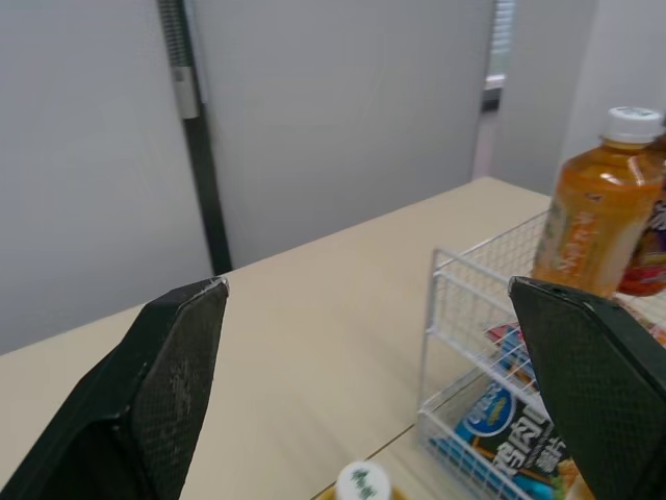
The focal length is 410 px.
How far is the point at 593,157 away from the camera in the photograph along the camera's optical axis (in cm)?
24.9

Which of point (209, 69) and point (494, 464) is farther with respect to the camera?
point (209, 69)

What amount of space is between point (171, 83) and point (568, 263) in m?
0.593

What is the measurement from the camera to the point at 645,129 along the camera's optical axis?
0.227 metres

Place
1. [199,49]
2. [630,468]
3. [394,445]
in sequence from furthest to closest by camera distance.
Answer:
[199,49], [394,445], [630,468]

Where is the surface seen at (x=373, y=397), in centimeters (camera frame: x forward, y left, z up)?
(43.6, -4.1, -15.5)

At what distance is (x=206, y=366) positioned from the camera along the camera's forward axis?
8.5 centimetres

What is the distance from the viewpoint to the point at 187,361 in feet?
0.244

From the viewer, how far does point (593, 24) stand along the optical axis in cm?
77.7

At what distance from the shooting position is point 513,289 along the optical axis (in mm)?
104

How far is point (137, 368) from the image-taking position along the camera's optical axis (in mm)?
61

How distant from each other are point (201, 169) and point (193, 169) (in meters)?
0.013

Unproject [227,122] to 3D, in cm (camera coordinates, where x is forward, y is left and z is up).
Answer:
(71.0, 18.6, 22.5)

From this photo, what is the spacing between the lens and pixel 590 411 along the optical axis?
0.071 m

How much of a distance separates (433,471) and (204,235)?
563 mm

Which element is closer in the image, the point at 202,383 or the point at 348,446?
the point at 202,383

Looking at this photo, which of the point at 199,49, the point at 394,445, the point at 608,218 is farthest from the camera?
the point at 199,49

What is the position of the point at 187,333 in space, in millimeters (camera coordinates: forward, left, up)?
(75, 27, -15)

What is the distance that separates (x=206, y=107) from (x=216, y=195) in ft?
0.489

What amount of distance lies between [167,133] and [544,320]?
0.675 meters

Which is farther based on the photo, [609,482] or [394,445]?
[394,445]

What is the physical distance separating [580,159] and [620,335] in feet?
0.753

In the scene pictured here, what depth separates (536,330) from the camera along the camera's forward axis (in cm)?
9.1
